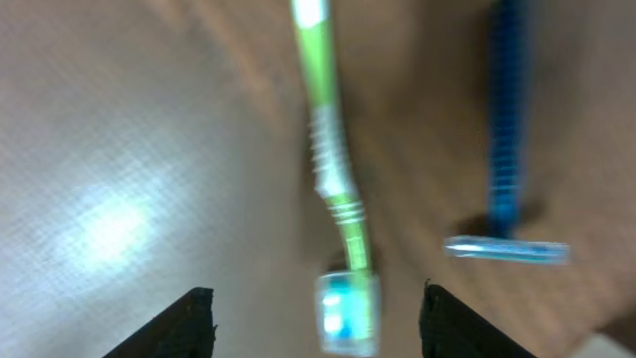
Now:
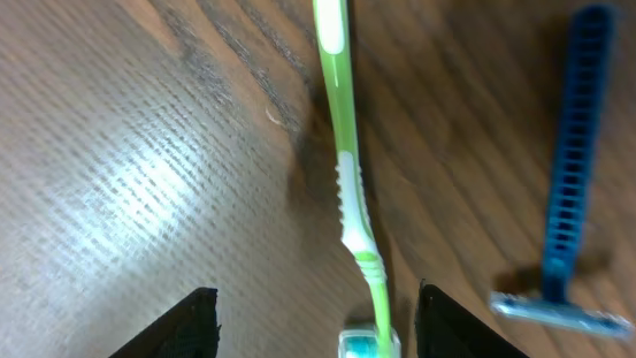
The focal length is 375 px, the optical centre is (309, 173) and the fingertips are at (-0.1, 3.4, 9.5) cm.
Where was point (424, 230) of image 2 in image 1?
[392, 181]
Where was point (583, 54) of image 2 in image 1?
[506, 30]
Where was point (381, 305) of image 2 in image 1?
[359, 243]
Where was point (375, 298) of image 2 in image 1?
[353, 237]
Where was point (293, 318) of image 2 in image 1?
[281, 261]
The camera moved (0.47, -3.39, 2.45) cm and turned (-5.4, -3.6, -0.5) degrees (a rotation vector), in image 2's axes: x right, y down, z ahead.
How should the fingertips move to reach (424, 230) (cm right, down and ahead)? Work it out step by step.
Match in image 1: (392, 181)
Lens distortion: small
Without the rotation = (392, 181) rotated by (5.4, 3.6, 0.5) degrees = (417, 146)
Disparity in y = 146 - 230 = -84 px
Pixels from centre = 146 - 173 = -27 px
Depth = (focal length * move down - pixels from centre * move ahead) / disparity = (375 * (-3.39) - (-27) * 2.45) / (-84) = (-1271.25 - (-66.15)) / (-84) = -1205.1 / (-84) = 14.3 cm
Right of the camera = (x - centre x) * depth / focal length = (424 - 309) * 14.3 / 375 = 4.4 cm
Down from the camera = (y - centre y) * depth / focal length = (230 - 173) * 14.3 / 375 = 2.2 cm
From the fingertips = (right, down, depth) - fingertips = (4.4, 2.2, 14.3) - (-0.1, 3.4, 9.5) = (4.5, -1.2, 4.8) cm
If I closed now, would that point be between the fingertips? no
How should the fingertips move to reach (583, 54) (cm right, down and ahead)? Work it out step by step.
Match in image 1: (506, 30)
Lens distortion: small
Without the rotation = (506, 30) rotated by (5.4, 3.6, 0.5) degrees = (548, -16)
Disparity in y = -16 - 54 = -70 px
Pixels from centre = -16 - 173 = -189 px
Depth = (focal length * move down - pixels from centre * move ahead) / disparity = (375 * (-3.39) - (-189) * 2.45) / (-70) = (-1271.25 - (-463.05)) / (-70) = -808.2 / (-70) = 11.5 cm
Right of the camera = (x - centre x) * depth / focal length = (583 - 309) * 11.5 / 375 = 8.4 cm
Down from the camera = (y - centre y) * depth / focal length = (54 - 173) * 11.5 / 375 = -3.6 cm
From the fingertips = (right, down, depth) - fingertips = (8.4, -3.6, 11.5) - (-0.1, 3.4, 9.5) = (8.5, -7.0, 2.0) cm
If I closed now, would that point be between the fingertips? no
